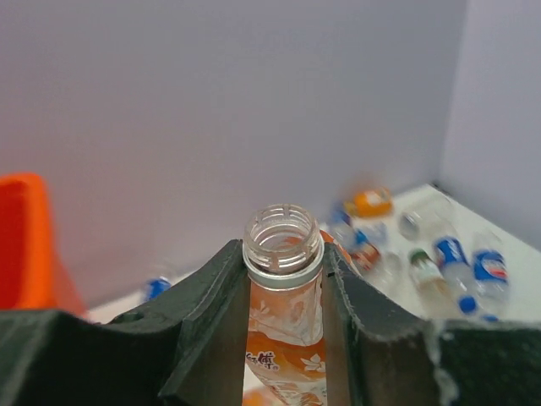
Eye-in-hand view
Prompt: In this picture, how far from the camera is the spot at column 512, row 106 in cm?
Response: Approx. 77.6 centimeters.

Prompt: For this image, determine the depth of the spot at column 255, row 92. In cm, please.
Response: Approx. 71.1 centimeters.

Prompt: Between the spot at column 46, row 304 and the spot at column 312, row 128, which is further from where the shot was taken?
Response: The spot at column 312, row 128.

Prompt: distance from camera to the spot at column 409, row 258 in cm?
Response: Approx. 74.9 centimeters.

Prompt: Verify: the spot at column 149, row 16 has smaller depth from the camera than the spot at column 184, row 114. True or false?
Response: True.

